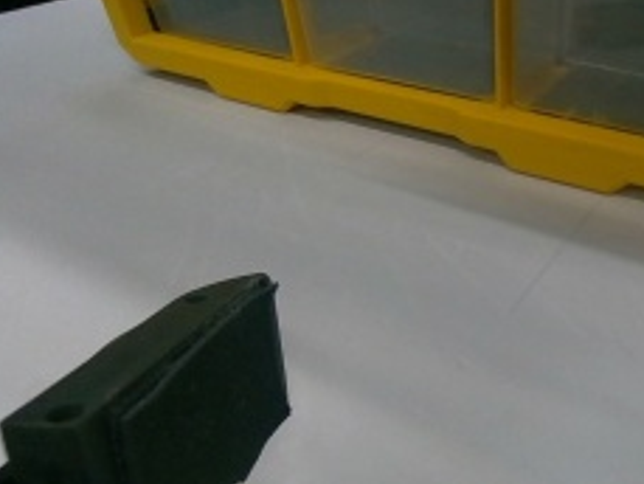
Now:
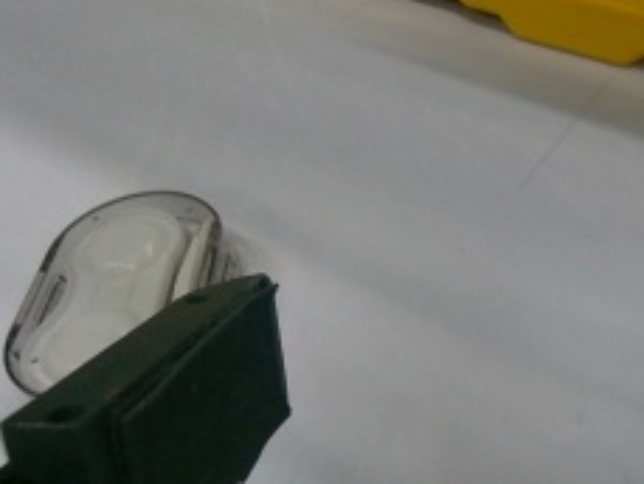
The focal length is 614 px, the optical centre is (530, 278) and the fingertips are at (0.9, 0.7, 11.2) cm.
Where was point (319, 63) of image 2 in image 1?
[333, 196]
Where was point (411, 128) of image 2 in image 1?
[415, 253]
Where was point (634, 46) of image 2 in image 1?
[617, 176]
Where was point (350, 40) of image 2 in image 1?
[361, 176]
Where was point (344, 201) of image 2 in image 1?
[351, 321]
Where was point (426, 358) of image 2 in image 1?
[423, 468]
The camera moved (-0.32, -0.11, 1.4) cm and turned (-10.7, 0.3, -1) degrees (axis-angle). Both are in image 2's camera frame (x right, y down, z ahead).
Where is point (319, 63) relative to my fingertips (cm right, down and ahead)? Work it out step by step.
Match in image 1: (333, 196)
Lens distortion: small
Corrected for the turn = (333, 196) rotated by (10.7, -0.3, 1) degrees = (323, 71)
Shift in y = 71 - 63 = 8 px, too small to triangulate
Depth ≈ 24.0 cm
Right of the camera = (x - centre x) · depth / focal length = (319 - 530) · 24.0 / 614 = -8.2 cm
Down from the camera = (y - centre y) · depth / focal length = (63 - 278) · 24.0 / 614 = -8.4 cm
Offset = (right, down, depth) - fingertips = (-8.2, -8.4, 24.0) - (0.9, 0.7, 11.2) = (-9.1, -9.1, 12.8) cm
Between the fingers? no
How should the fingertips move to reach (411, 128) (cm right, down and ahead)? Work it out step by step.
Match in image 1: (415, 253)
Lens distortion: small
Corrected for the turn = (415, 253) rotated by (10.7, -0.3, 1) degrees = (410, 134)
Shift in y = 134 - 128 = 6 px, too small to triangulate
Depth ≈ 21.5 cm
Right of the camera = (x - centre x) · depth / focal length = (411 - 530) · 21.5 / 614 = -4.2 cm
Down from the camera = (y - centre y) · depth / focal length = (128 - 278) · 21.5 / 614 = -5.3 cm
Offset = (right, down, depth) - fingertips = (-4.2, -5.3, 21.5) - (0.9, 0.7, 11.2) = (-5.1, -6.0, 10.3) cm
Between the fingers? no
